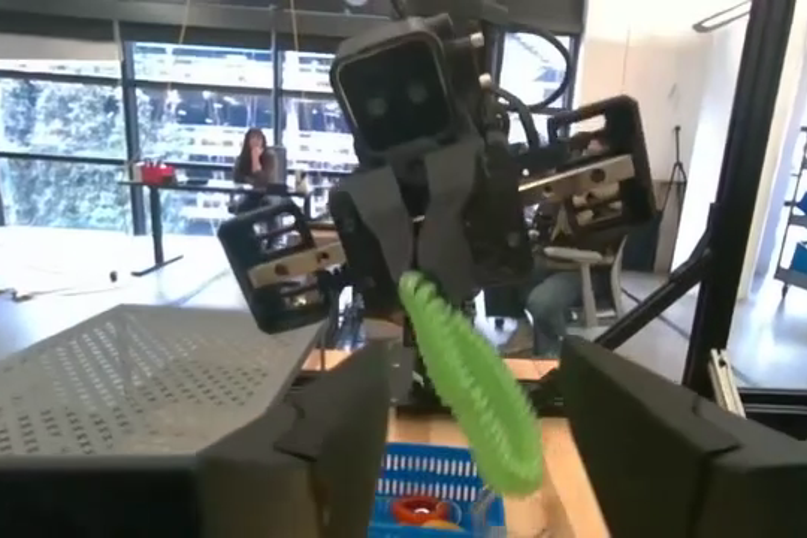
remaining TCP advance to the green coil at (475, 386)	0.9 centimeters
